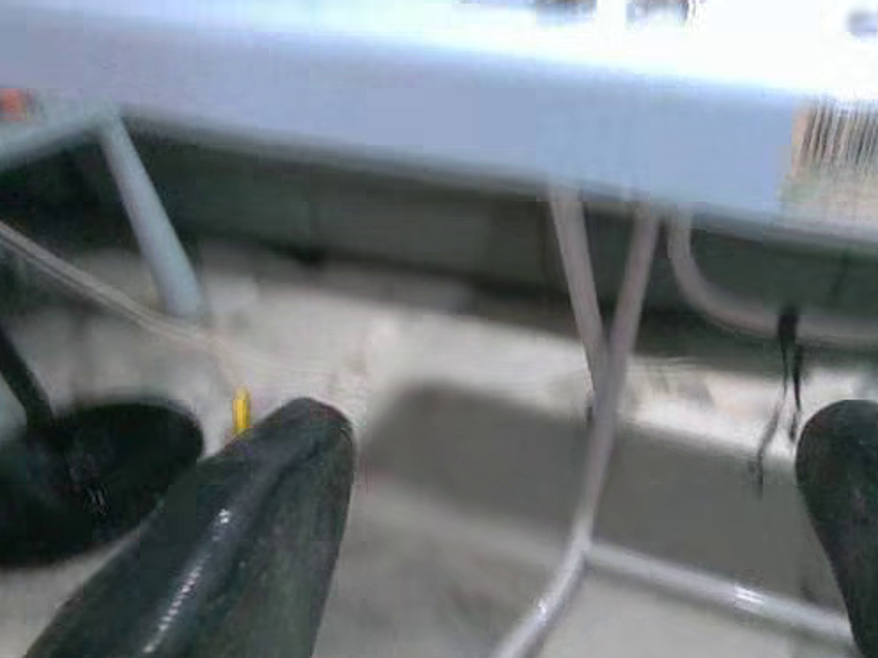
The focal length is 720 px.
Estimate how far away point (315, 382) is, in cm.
134.6
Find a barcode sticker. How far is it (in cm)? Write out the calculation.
Location: (852, 151)
Opposite edges: (841, 223), (861, 104)
Size in pixels = √((861 − 841)² + (223 − 104)²) = 121 px
Real size ≈ 3.2 cm
Depth = focal length × real size ÷ size in pixels = 720 × 3.2 ÷ 121 = 19.0 cm
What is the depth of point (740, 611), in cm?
93.0
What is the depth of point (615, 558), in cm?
85.0
